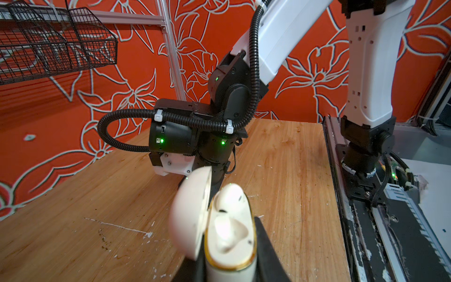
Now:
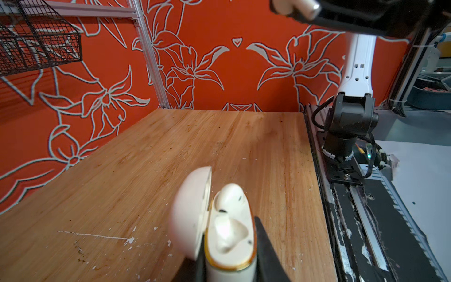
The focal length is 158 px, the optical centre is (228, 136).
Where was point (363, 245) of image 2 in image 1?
[385, 269]
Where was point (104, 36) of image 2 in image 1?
[135, 41]
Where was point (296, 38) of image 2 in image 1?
[318, 48]
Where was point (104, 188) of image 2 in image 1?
[126, 182]
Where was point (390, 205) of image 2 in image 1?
[416, 230]
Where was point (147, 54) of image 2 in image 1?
[171, 59]
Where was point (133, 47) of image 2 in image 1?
[159, 52]
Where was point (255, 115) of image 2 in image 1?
[271, 123]
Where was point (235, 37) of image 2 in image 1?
hidden
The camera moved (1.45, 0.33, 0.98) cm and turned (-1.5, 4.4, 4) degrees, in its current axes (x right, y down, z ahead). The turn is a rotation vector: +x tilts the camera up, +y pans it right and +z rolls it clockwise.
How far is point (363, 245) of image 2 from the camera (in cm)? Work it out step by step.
Same point in image 1: (385, 269)
Lens distortion: small, but non-square pixels can throw off triangulation
Estimated depth ≈ 25.1 cm
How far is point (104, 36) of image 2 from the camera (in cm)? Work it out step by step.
Same point in image 1: (135, 41)
Lens distortion: small, but non-square pixels can throw off triangulation
Estimated depth ≈ 58.5 cm
